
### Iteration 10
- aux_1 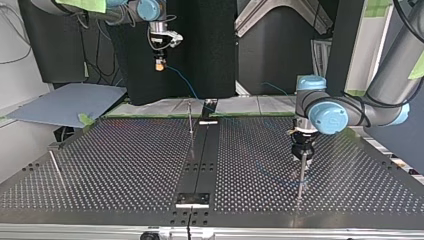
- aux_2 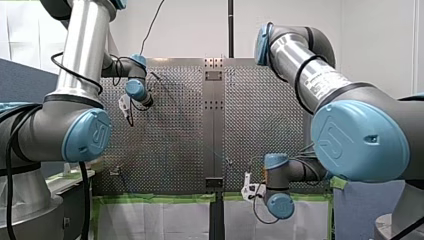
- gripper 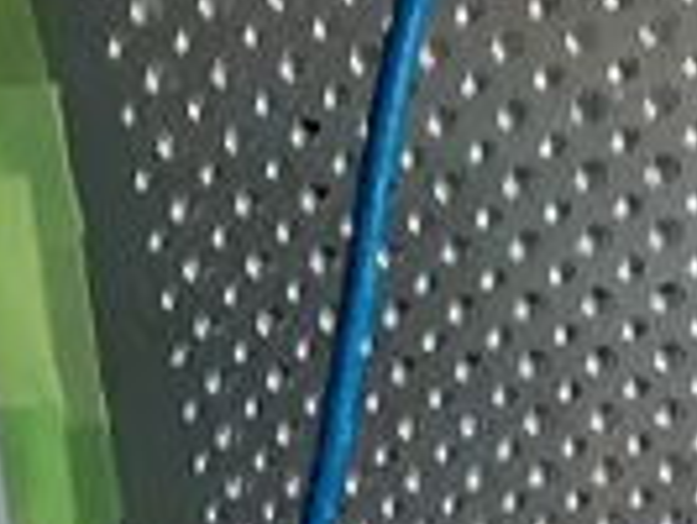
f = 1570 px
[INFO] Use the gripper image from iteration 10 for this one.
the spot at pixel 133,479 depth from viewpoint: 52 centimetres.

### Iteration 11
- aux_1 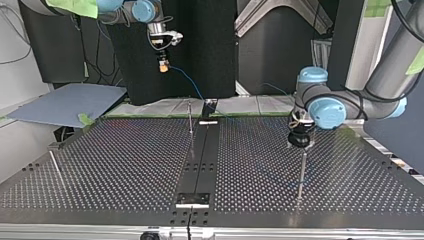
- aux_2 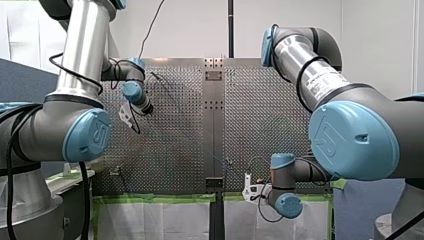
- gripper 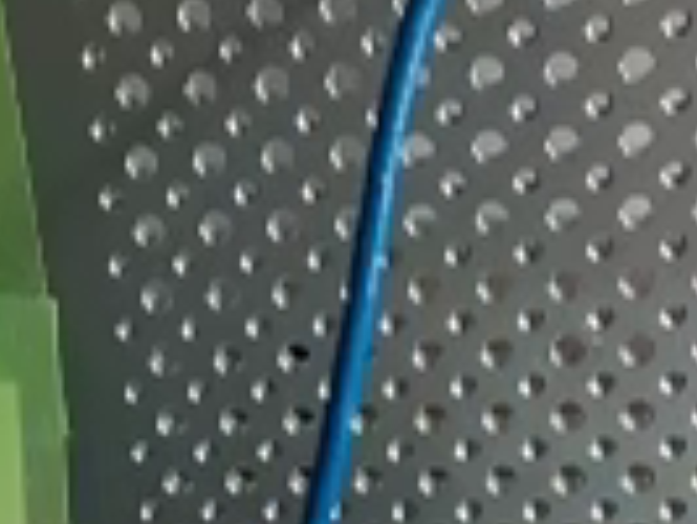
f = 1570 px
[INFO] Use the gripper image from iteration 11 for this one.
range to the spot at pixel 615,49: 43 centimetres.
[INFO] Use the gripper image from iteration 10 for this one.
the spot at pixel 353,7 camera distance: 44 centimetres.
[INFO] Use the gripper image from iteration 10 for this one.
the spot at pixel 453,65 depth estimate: 45 centimetres.
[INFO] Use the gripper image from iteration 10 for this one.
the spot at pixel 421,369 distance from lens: 49 centimetres.
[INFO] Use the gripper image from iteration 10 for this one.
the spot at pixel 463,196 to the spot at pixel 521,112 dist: 3 centimetres.
